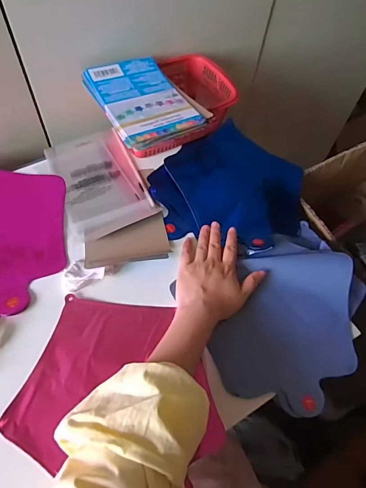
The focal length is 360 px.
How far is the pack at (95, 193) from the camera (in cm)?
57.2
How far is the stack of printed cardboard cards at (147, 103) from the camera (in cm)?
53.5
